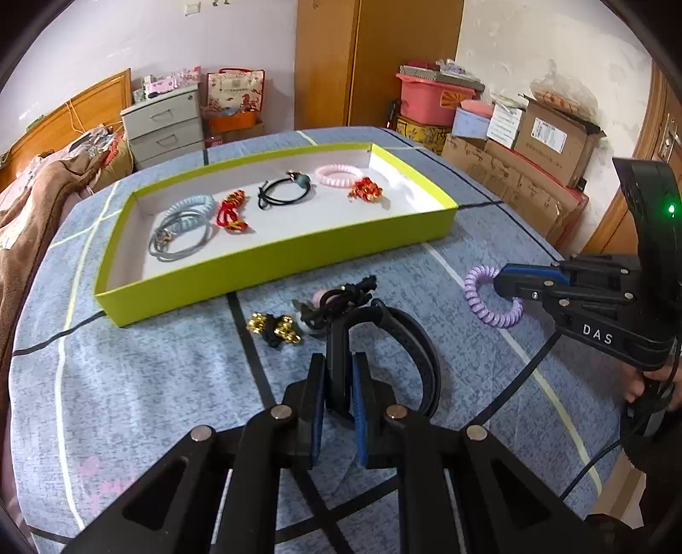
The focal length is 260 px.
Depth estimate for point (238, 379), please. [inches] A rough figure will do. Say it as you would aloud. five inches
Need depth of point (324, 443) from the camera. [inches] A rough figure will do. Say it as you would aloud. four inches
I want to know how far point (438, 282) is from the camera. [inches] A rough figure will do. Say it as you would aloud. seven inches
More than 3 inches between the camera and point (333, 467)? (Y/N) Y
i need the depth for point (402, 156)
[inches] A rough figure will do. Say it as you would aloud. thirteen inches
